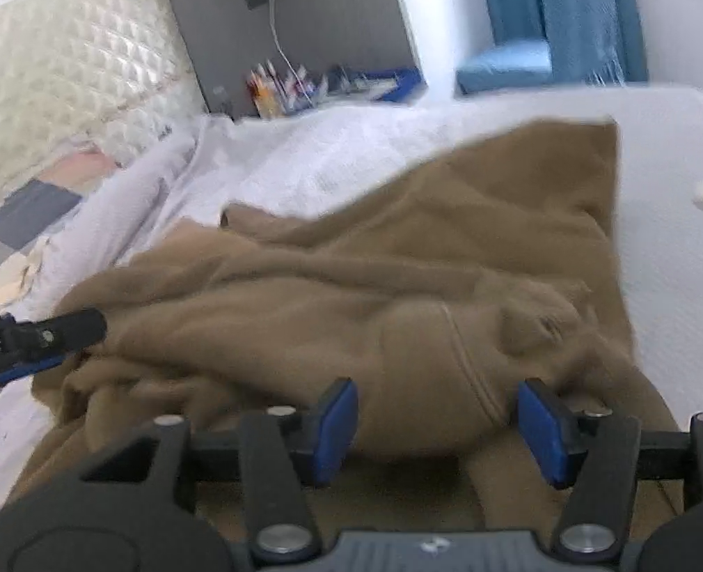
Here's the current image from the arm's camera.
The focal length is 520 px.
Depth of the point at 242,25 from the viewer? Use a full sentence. The camera sees the point at 242,25 at a depth of 5.0 ft.
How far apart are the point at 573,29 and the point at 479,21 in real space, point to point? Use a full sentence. Measured point to point, the point at 573,29 and the point at 479,21 are 2.3 ft apart.
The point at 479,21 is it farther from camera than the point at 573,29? yep
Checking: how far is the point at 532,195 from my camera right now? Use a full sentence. The point at 532,195 is at a depth of 1.1 ft.
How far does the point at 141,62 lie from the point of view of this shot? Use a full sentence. In this image, the depth of the point at 141,62 is roughly 4.0 ft.
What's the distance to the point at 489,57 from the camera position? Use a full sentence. As far as I can tell, the point at 489,57 is 5.8 ft from the camera.
